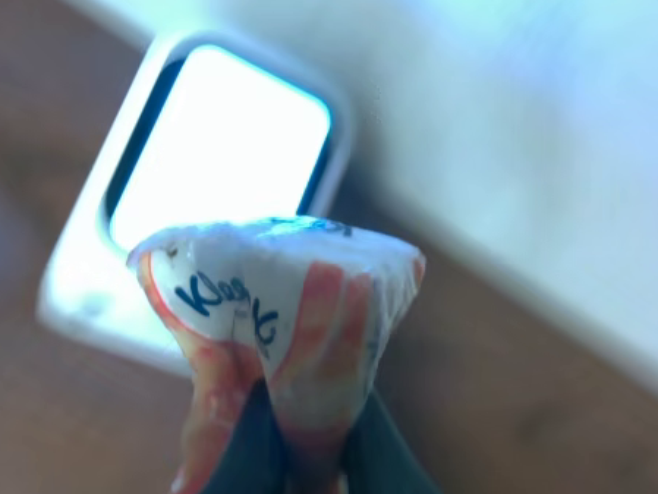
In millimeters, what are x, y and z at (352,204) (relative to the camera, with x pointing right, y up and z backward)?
(14, 26, -293)

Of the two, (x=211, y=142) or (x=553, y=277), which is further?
(x=553, y=277)

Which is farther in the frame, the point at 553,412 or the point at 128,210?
the point at 553,412

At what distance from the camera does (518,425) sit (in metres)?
0.304

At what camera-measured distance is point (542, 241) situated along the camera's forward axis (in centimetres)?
33.1

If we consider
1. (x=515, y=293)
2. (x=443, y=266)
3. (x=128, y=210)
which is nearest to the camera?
(x=128, y=210)

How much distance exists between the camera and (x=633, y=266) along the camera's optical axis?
0.337 meters

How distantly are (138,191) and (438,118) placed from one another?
191mm

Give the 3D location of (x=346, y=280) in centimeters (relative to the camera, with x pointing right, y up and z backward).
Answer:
(0.2, -0.5, -7.0)

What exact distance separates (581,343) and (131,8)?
1.202ft

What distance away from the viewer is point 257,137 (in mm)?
184

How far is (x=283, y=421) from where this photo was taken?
0.076 metres

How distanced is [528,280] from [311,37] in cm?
22.0

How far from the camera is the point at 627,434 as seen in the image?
346 mm

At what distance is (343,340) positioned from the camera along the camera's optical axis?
0.236 ft

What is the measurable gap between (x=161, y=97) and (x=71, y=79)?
0.104 m

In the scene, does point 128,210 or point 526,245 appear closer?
point 128,210

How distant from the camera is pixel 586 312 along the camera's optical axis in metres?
0.359

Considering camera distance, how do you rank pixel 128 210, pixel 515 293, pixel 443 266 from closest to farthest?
pixel 128 210 < pixel 443 266 < pixel 515 293

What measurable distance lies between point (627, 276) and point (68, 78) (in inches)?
14.72

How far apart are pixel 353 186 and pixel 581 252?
0.165 metres

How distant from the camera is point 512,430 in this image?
0.989ft

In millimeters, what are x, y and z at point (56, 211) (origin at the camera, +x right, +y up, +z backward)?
(-129, 17, -216)
